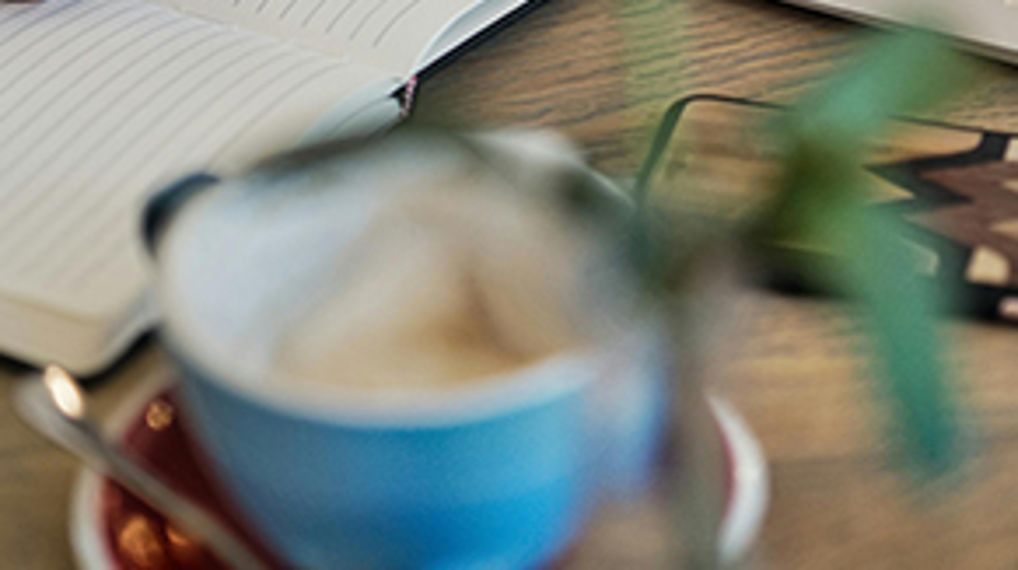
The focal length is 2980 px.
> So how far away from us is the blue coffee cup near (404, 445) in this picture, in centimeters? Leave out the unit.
57.4
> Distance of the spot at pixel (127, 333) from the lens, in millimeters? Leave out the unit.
706
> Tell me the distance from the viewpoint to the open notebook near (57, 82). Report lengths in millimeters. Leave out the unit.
793
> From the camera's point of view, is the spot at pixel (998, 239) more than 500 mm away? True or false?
True
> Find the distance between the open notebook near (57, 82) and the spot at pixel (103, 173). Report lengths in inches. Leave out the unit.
1.9
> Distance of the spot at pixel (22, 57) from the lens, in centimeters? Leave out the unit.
80.5
